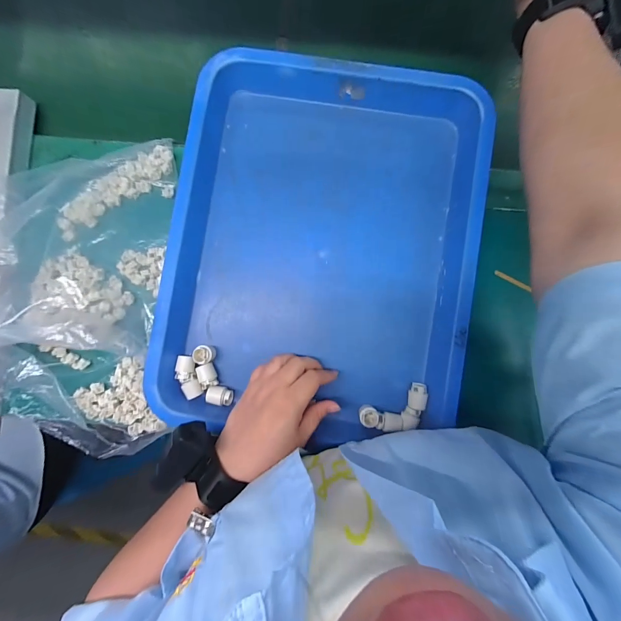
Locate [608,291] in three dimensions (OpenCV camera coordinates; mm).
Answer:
(190, -12, 191)

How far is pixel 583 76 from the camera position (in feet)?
0.774

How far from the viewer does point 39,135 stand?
1.272 ft

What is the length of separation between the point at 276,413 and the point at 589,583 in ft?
0.733

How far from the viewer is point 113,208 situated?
37.6 cm

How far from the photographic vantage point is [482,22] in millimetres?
362

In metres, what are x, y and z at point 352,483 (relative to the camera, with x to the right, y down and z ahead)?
(0.035, 0.142, 0.247)

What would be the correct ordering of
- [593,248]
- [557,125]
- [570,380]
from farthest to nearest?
[557,125]
[593,248]
[570,380]

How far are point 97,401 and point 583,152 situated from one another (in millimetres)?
537

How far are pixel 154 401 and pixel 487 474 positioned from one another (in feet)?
1.042

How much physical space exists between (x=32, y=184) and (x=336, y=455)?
1.585 feet

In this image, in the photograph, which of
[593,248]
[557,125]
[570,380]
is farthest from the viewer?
[557,125]

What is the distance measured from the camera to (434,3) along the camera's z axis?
15.03 inches

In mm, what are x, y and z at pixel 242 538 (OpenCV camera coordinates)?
(-50, 169, 223)

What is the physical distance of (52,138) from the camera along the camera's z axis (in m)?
0.395

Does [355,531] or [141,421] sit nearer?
[355,531]

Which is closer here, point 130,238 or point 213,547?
point 213,547

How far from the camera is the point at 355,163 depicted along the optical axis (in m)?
0.398

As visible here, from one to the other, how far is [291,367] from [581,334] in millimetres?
237

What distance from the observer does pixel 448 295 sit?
1.116 feet

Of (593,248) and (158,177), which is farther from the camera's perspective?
(158,177)

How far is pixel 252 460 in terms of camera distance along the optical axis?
278 mm

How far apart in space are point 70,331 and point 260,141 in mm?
303
